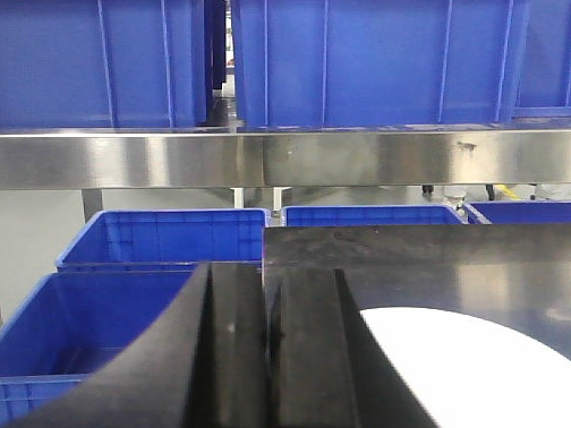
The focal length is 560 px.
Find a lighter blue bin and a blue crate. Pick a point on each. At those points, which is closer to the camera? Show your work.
Lighter blue bin: pixel (141, 240), depth: about 147.9 cm
Blue crate: pixel (377, 52), depth: about 64.4 cm
Comparison: 64.4 < 147.9
Closer to the camera: blue crate
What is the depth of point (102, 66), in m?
0.615
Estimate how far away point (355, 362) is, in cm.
8.4
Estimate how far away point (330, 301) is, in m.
0.100
